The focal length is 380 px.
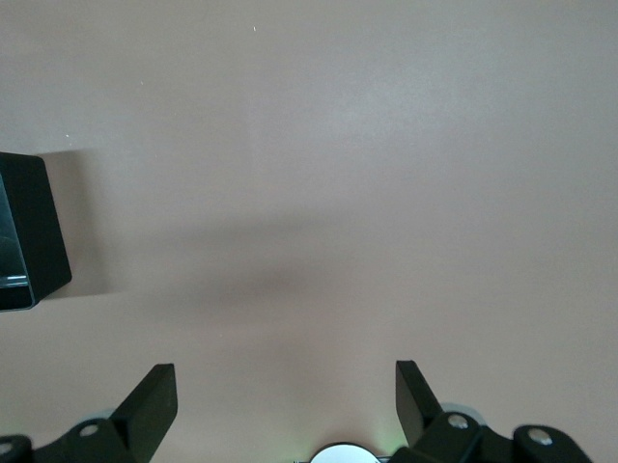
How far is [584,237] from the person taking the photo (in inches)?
23.60

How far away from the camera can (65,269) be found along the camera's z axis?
63.5cm

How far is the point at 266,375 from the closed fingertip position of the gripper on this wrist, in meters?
0.562

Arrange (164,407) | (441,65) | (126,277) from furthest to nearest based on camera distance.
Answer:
1. (126,277)
2. (441,65)
3. (164,407)

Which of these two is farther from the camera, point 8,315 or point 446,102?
point 8,315

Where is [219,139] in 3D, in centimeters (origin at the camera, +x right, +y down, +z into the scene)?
(-14.7, -15.0, 59.7)

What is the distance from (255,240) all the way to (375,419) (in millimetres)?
401

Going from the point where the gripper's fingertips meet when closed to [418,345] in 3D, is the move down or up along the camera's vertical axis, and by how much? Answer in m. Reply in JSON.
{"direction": "down", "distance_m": 0.139}

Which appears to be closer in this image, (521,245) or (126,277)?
(521,245)

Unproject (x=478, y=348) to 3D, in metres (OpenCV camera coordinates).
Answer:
(0.292, 0.203, 0.650)

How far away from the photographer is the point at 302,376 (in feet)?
2.231

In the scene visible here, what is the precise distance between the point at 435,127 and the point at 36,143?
2.126ft

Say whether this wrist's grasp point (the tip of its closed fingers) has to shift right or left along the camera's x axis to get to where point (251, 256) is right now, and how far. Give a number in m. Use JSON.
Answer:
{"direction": "left", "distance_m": 0.091}

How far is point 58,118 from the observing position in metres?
0.602

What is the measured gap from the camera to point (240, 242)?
632mm

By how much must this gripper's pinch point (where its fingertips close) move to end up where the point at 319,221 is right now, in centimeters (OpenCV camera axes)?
(2.3, -7.9, 45.3)

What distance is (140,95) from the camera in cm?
58.8

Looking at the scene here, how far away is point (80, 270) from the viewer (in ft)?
2.155

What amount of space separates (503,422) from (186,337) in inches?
23.59

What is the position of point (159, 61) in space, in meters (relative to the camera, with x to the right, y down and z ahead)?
(-0.235, -0.267, 0.575)

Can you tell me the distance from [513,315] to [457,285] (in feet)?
0.371

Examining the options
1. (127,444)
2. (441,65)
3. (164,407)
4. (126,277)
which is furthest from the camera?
(126,277)

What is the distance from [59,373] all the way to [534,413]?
88.8 cm

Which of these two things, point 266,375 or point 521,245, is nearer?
point 521,245

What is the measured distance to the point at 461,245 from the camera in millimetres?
613

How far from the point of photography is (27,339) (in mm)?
693

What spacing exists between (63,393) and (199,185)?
0.497 m
